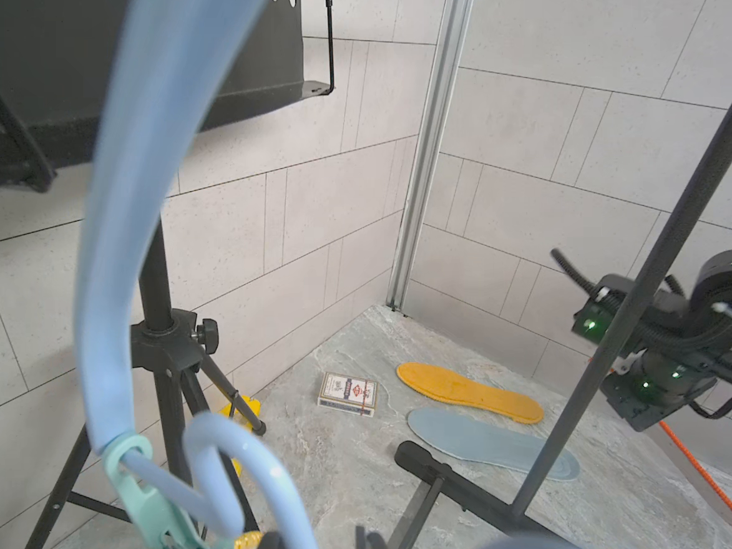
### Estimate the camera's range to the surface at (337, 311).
79.2cm.

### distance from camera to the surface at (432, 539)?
48.4cm.

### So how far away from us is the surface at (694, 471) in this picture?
65.6cm.

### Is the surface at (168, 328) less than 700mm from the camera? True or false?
True.

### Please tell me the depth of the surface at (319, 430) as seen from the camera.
59.8cm.

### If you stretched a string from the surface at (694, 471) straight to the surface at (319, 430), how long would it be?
56.9cm.

